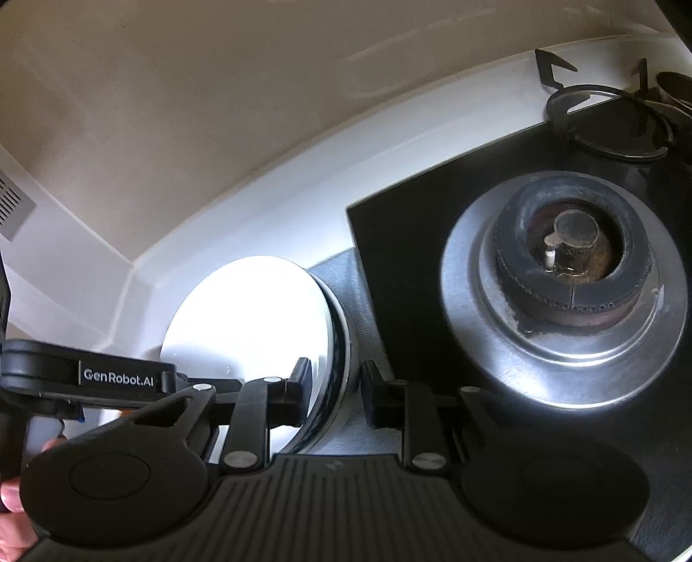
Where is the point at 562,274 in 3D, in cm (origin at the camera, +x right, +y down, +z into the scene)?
(13.8, -1.0, 16.2)

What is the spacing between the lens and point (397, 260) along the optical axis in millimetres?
266

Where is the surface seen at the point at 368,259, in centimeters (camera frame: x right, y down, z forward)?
(2.8, -2.8, 28.2)

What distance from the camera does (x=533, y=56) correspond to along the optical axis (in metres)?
0.264

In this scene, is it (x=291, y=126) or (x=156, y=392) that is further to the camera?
(x=291, y=126)

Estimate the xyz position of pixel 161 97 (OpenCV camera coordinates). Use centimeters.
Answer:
(-20.2, -22.3, 27.8)

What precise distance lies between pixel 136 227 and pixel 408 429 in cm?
48.3

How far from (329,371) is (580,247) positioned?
161 millimetres

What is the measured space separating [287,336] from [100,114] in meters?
0.368

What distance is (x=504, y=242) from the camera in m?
0.182

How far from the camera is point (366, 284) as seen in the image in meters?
0.267

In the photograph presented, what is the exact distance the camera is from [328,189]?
374mm

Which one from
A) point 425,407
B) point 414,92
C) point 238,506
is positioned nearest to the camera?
point 238,506

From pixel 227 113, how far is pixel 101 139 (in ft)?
0.580

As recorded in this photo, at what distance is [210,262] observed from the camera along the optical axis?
16.59 inches

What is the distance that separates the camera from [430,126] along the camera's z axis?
339mm

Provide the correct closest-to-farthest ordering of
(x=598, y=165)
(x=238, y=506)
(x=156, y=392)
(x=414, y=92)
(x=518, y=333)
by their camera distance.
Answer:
1. (x=238, y=506)
2. (x=156, y=392)
3. (x=518, y=333)
4. (x=598, y=165)
5. (x=414, y=92)

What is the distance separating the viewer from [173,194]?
0.382m

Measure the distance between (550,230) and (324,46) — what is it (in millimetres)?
286

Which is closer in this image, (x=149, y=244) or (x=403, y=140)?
(x=403, y=140)

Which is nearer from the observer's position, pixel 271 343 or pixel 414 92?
pixel 271 343

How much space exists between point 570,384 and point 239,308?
0.676 ft

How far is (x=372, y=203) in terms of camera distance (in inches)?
12.70
